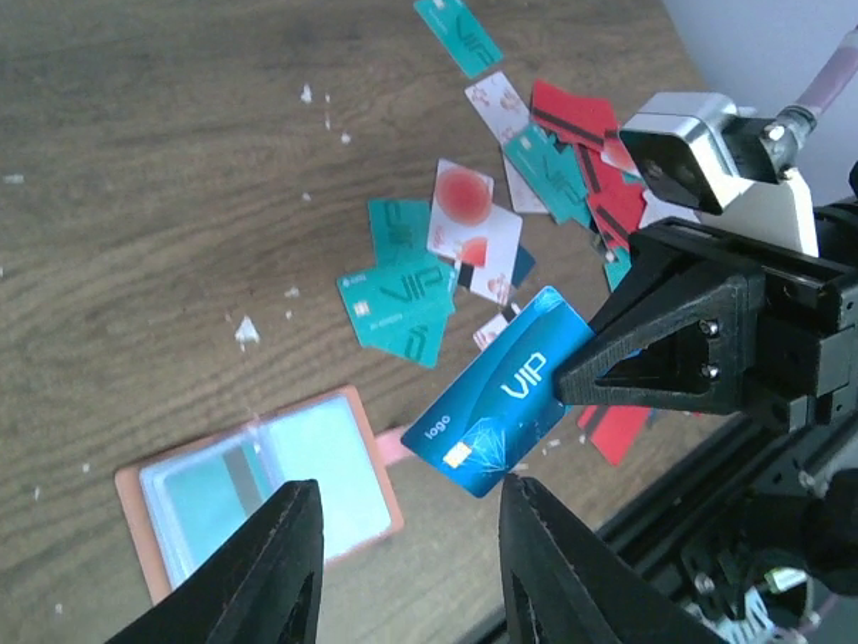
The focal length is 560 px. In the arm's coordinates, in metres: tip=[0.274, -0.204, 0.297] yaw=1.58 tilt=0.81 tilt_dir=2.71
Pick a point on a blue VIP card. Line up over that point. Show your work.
Blue VIP card: at (499, 408)
Going straight down, the gripper lands at: (227, 481)
Offset right in the picture: about 0.083 m
Offset up in the picture: about 0.030 m
Picture right, in the arm's axes = (cos(yaw), sin(yaw)) = (cos(1.58), sin(1.58)) = (-0.009, 1.000)
Picture up, in the arm's axes = (-sin(yaw), cos(yaw)) = (-1.000, -0.009)
Move = offset right * picture right + offset up * picture up = 0.083 * (-0.009, 1.000) + 0.030 * (-1.000, -0.009) = (-0.031, 0.083) m
New position = tip + move = (0.274, -0.204) + (-0.031, 0.083) = (0.243, -0.121) m
Distance to move = sqrt((-0.031)^2 + 0.083^2) = 0.089 m
Already lined up (within 0.02 m)? 0.089 >= 0.02, so no
